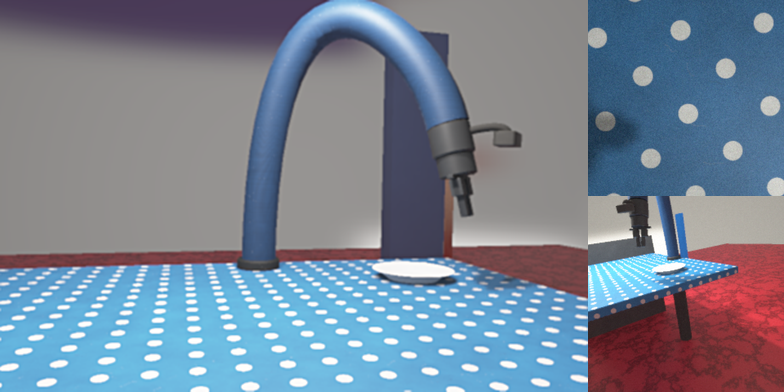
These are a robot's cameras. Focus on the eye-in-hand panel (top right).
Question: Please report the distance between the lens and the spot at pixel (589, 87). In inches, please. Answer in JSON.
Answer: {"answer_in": 9.4}

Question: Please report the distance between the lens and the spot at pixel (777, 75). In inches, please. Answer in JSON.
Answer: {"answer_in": 9.7}

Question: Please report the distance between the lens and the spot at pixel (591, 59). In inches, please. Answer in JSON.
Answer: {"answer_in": 9.4}

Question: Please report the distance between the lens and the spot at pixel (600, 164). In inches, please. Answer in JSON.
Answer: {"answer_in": 9.4}

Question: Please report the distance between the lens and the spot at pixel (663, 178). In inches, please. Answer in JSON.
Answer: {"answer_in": 9.5}

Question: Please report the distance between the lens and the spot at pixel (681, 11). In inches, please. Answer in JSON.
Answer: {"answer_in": 9.5}

